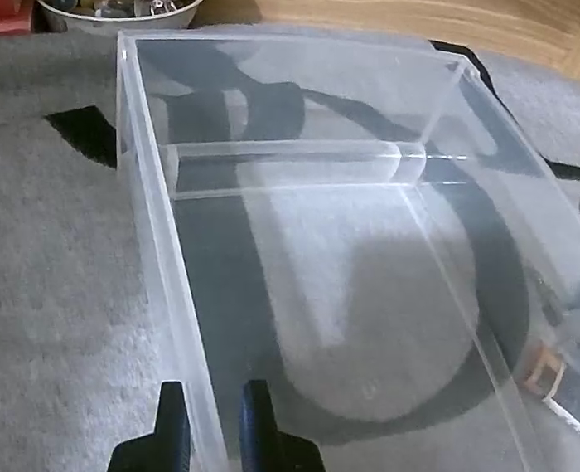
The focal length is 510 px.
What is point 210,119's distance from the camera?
0.707ft

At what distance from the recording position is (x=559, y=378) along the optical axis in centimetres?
18.8

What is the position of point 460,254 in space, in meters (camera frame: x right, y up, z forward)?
(0.086, -0.008, 0.246)

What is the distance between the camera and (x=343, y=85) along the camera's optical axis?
22.2 centimetres

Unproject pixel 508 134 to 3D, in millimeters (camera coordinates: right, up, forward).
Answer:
(97, 45, 207)

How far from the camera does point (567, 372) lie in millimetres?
183

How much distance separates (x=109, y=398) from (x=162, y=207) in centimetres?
8.0

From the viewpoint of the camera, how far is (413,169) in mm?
269

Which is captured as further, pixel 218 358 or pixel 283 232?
pixel 283 232

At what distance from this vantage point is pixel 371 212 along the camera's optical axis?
254 millimetres

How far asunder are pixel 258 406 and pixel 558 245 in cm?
14.5

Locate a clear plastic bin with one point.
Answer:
[422,313]

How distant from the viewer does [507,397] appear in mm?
206

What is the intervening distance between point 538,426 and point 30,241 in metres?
0.238

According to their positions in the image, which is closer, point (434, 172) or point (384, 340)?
point (384, 340)

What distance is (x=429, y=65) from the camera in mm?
226

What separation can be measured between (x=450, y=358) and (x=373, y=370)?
0.128 ft

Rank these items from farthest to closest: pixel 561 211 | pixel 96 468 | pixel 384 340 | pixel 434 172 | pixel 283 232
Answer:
pixel 434 172, pixel 283 232, pixel 384 340, pixel 561 211, pixel 96 468
